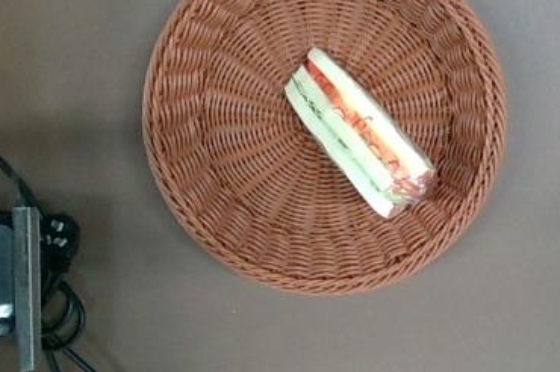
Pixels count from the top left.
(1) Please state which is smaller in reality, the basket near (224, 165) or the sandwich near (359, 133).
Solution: the sandwich
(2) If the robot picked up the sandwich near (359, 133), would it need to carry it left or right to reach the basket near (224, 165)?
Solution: left
